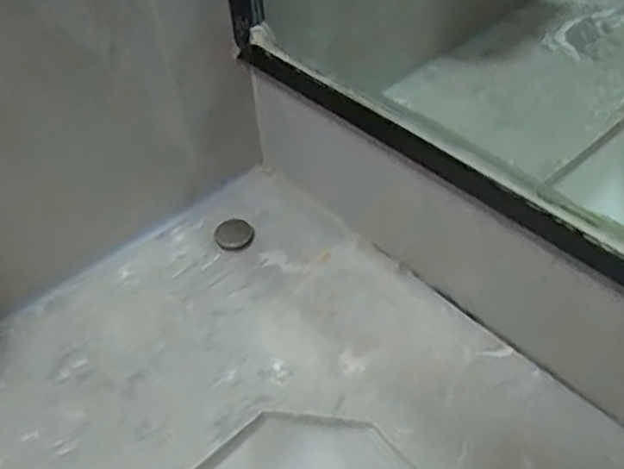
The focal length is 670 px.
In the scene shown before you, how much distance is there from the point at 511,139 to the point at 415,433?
14.06 inches

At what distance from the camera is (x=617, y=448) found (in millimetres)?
473

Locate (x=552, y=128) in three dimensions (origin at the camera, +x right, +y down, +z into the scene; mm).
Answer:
(260, -114, 719)

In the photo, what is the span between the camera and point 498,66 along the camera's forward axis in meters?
0.817

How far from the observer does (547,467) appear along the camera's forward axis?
463mm

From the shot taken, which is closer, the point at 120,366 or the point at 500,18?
the point at 120,366

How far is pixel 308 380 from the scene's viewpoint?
520 mm

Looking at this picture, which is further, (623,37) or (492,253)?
(623,37)

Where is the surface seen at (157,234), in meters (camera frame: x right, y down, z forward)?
(-0.147, 0.000, 0.634)

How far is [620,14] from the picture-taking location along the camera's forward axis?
2.861ft

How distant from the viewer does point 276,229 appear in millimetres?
631

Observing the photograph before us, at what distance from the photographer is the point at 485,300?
540 millimetres

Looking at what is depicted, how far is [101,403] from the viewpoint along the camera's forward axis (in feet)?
1.692

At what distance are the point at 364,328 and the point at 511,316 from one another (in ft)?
0.385

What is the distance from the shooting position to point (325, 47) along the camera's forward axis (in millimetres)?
678

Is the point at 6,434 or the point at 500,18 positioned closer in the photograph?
the point at 6,434

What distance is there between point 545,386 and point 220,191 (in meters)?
0.349

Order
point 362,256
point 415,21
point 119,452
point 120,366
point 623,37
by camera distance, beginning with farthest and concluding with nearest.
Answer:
1. point 623,37
2. point 415,21
3. point 362,256
4. point 120,366
5. point 119,452

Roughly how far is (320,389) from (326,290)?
9.4 centimetres

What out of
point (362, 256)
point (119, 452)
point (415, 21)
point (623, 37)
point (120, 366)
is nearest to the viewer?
point (119, 452)

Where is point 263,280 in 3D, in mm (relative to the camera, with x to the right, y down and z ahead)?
(-43, 41, 590)

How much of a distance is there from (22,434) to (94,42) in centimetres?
29.8

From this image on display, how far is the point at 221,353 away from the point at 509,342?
232mm
